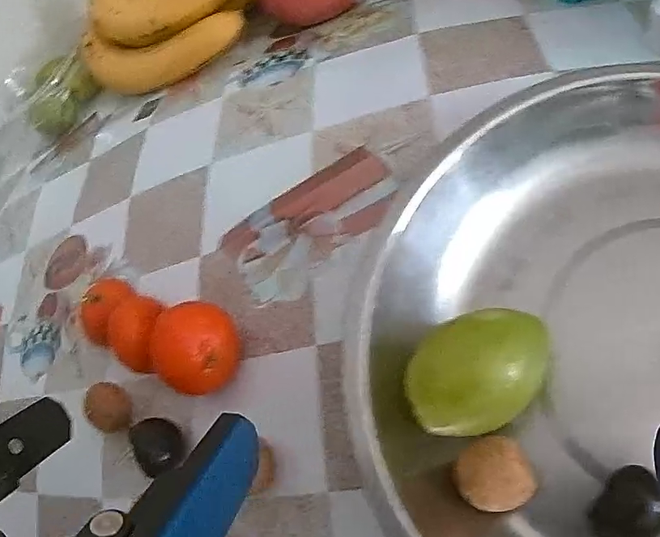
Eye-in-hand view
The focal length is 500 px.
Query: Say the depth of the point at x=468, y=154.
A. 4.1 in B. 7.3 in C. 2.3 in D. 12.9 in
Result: B
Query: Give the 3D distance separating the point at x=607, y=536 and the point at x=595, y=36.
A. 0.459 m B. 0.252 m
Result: B
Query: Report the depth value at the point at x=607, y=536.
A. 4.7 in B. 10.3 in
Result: A
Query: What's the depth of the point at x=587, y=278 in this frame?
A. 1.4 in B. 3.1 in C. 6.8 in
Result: C
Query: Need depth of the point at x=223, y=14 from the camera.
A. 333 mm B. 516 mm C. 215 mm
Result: A
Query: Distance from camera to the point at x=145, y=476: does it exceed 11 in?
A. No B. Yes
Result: A
